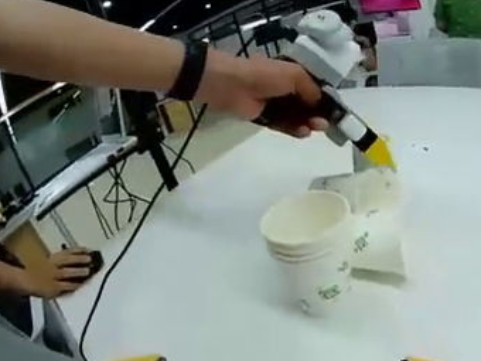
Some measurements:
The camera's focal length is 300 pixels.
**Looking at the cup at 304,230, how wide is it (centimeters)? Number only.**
6.3

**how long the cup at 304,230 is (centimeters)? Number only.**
10.3

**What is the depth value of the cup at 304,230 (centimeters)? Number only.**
26.6

